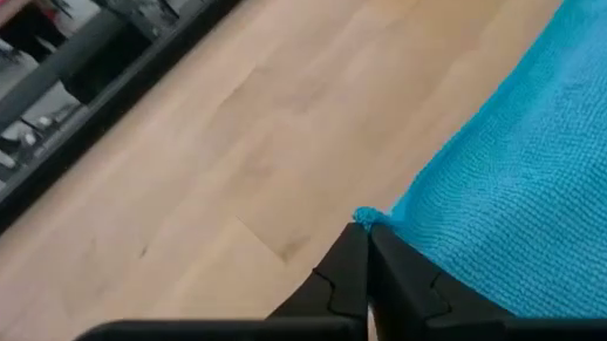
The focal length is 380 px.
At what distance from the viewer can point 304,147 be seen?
202 millimetres

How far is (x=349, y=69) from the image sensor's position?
22.1cm

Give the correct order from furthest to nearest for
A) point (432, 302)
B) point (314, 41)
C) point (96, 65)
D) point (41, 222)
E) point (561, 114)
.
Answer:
1. point (96, 65)
2. point (41, 222)
3. point (314, 41)
4. point (561, 114)
5. point (432, 302)

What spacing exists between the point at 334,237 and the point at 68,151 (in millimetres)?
287

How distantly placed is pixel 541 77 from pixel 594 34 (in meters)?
0.03

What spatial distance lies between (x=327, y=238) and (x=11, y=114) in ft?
9.00

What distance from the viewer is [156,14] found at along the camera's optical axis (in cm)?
301.0

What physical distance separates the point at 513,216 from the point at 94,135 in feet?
1.12

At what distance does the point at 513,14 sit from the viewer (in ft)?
0.59

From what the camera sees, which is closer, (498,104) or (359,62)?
(498,104)

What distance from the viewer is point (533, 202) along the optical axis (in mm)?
119

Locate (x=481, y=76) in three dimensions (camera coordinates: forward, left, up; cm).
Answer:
(16.8, -8.1, 4.3)

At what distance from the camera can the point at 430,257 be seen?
0.406 feet

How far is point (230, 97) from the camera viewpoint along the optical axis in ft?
0.90

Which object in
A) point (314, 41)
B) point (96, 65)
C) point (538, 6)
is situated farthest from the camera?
point (96, 65)

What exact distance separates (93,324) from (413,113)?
0.20 m

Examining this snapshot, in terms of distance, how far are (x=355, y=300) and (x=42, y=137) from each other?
2979mm

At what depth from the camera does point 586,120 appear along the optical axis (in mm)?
128

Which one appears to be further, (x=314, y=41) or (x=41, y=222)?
(x=41, y=222)

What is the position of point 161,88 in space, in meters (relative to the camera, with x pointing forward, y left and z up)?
(0.347, 0.125, 0.073)

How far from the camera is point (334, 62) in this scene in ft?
0.77

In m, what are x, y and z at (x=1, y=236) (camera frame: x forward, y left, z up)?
(0.328, 0.247, -0.054)
